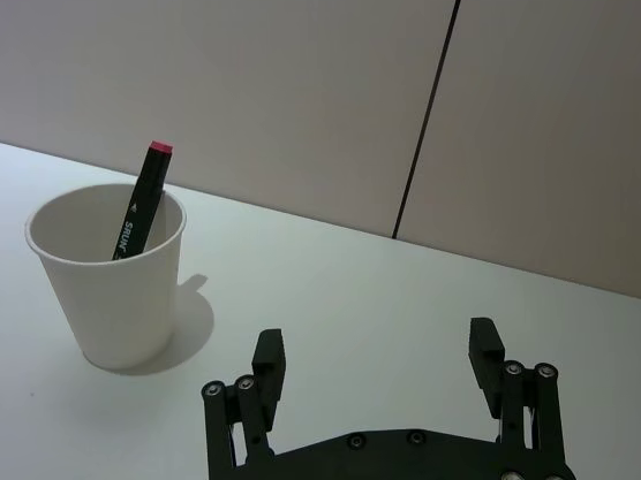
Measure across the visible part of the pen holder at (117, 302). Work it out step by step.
True size ≈ 13.0 cm
Edge pixels: (87, 187), (165, 345)
Size in the image = √((165 - 87)² + (345 - 187)²) = 176 px
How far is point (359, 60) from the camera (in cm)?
42.2
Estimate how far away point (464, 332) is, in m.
0.43
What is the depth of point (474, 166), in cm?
46.2
